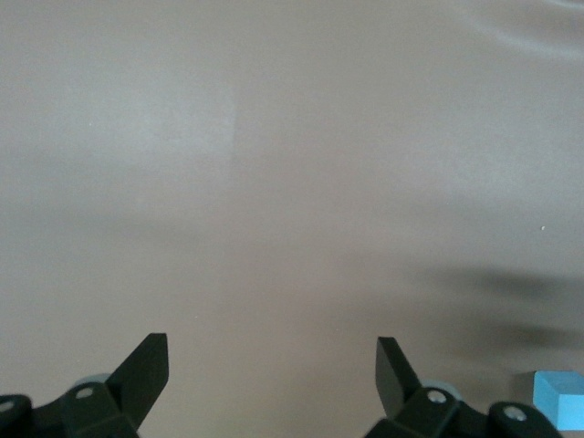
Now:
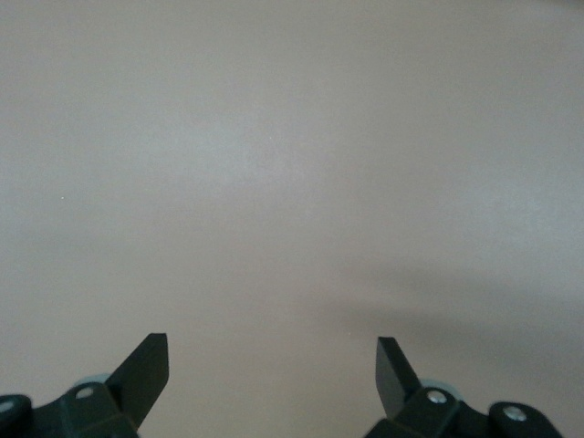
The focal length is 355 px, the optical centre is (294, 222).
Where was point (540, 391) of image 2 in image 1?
hidden
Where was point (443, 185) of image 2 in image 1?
[270, 162]
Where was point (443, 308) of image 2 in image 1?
[283, 286]
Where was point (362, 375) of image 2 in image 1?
[213, 355]
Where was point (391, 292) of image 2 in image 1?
[231, 274]
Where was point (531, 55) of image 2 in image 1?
[350, 14]
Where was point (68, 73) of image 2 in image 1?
out of view
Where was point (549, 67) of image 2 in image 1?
[369, 26]
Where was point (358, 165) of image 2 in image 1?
[182, 147]
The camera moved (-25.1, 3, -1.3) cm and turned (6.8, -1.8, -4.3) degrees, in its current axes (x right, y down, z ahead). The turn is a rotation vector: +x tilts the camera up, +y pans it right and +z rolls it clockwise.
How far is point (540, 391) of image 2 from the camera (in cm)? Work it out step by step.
Match in image 1: hidden, so can't triangulate
Depth by eye ≈ 55.8 cm
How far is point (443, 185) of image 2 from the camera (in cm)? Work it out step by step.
Match in image 1: (270, 162)
Lens distortion: small
Without the rotation = (270, 162) rotated by (-6.8, 1.8, 4.3) degrees = (284, 204)
Disparity in x = 284 − 443 = -159 px
Pixels from centre = 284 − 294 = -10 px
Depth = (focal length × move right − pixels from centre × move ahead) ÷ disparity = (355 × (-25.1) − (-10) × (-1.3)) ÷ (-159) = (-8910.5 − 13) ÷ (-159) = -8923.5 ÷ (-159) = 56.1 cm
